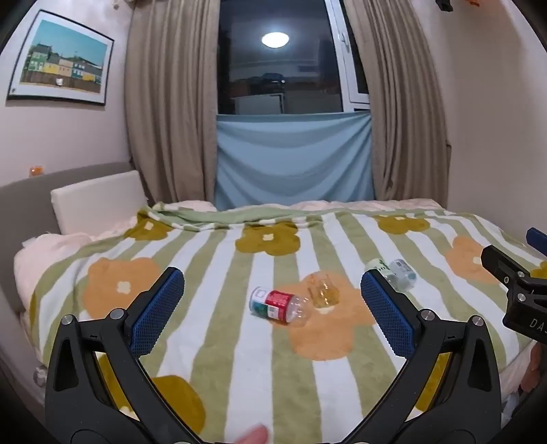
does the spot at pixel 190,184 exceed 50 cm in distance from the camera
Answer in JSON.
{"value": true}

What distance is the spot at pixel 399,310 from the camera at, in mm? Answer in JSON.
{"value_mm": 70}

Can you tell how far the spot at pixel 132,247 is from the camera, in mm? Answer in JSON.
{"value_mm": 621}

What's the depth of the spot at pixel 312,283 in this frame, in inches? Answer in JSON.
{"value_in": 19.7}

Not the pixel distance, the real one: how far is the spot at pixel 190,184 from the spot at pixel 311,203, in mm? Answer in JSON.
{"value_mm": 701}

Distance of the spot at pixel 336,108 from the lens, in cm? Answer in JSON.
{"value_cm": 126.4}

